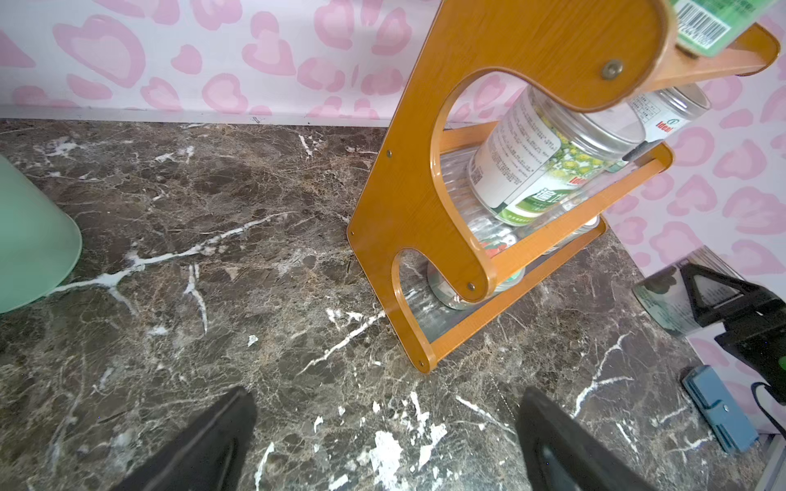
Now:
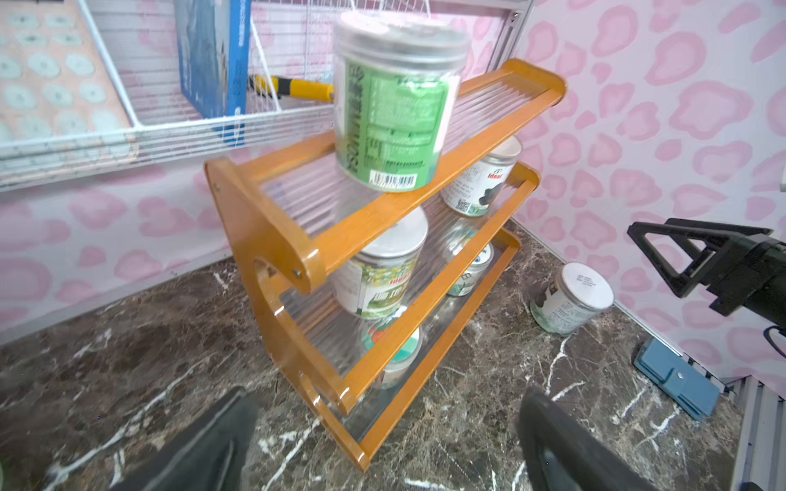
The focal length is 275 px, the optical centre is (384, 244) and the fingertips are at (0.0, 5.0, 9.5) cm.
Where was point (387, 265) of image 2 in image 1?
[597, 151]
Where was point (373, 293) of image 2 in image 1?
[541, 187]
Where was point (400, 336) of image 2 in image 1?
[528, 254]
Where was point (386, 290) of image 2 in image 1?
[557, 188]
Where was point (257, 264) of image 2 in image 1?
[458, 91]
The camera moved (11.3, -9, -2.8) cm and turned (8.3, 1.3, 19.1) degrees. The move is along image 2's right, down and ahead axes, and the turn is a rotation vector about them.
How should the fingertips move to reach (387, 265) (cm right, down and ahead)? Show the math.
Match in image 1: (597, 151)
Lens distortion: small
With the camera's turn undone = (597, 151) rotated by (-8.3, -1.3, -19.1) degrees = (544, 136)
Shift in x = 544 - 387 = 157 px
Pixels from centre = 544 - 384 = 160 px
Depth = (focal length * move right - pixels from centre * move ahead) / shift = (275 * 11.3 - 160 * (-2.8)) / 157 = (3107.5 - (-448)) / 157 = 3555.5 / 157 = 22.6 cm
Right of the camera = (x - centre x) * depth / focal length = (387 - 384) * 22.6 / 275 = 0.2 cm
Down from the camera = (y - centre y) * depth / focal length = (265 - 244) * 22.6 / 275 = 1.7 cm
From the fingertips = (right, down, depth) - fingertips = (0.2, 1.7, 22.6) - (0.0, 5.0, 9.5) = (0.2, -3.3, 13.1) cm
Would the fingertips close on that exact spot? no
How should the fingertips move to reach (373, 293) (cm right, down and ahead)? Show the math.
Match in image 1: (541, 187)
Lens distortion: small
With the camera's turn undone = (541, 187) rotated by (-8.3, -1.3, -19.1) degrees = (509, 183)
Shift in x = 509 - 373 = 136 px
Pixels from centre = 509 - 384 = 125 px
Depth = (focal length * move right - pixels from centre * move ahead) / shift = (275 * 11.3 - 125 * (-2.8)) / 136 = (3107.5 - (-350)) / 136 = 3457.5 / 136 = 25.4 cm
Right of the camera ≈ -1.0 cm
Down from the camera ≈ 4.3 cm
From the fingertips = (right, down, depth) - fingertips = (-1.0, 4.3, 25.4) - (0.0, 5.0, 9.5) = (-1.0, -0.7, 15.9) cm
Would the fingertips close on that exact spot? no
